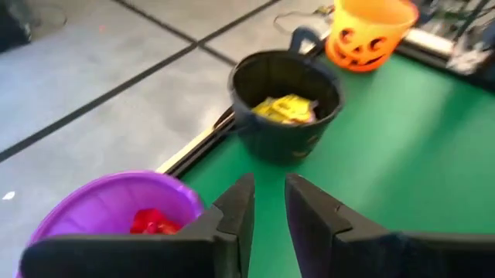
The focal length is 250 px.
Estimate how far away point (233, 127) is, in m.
0.483
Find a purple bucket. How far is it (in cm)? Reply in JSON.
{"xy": [97, 211], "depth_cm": 28.0}
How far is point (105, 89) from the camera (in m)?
1.775
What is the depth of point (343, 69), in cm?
62.3
